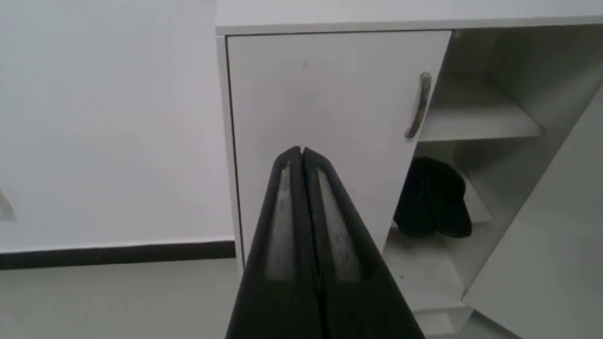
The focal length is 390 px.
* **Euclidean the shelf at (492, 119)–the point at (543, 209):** 6.3 inches.
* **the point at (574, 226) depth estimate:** 24.2 inches.
